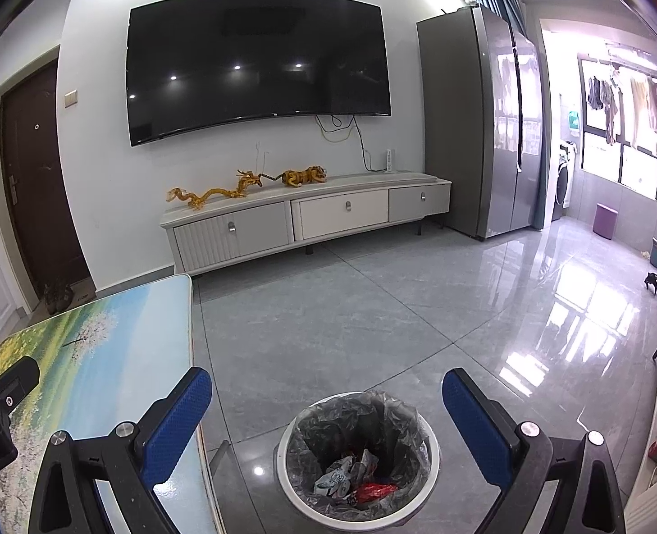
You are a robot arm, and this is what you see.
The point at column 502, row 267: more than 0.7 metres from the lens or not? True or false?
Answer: true
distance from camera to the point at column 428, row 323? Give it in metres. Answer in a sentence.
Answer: From the lens, the point at column 428, row 323 is about 1.022 metres away.
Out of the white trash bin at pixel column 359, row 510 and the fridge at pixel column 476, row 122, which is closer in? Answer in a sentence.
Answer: Out of the white trash bin at pixel column 359, row 510 and the fridge at pixel column 476, row 122, closest to the camera is the white trash bin.
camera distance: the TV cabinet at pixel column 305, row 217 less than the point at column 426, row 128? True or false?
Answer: true
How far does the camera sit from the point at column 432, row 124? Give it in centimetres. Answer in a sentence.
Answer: In camera coordinates, the point at column 432, row 124 has a depth of 180.1 centimetres.
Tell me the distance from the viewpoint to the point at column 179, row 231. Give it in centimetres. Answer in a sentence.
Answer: The point at column 179, row 231 lies at roughly 114.1 centimetres from the camera.
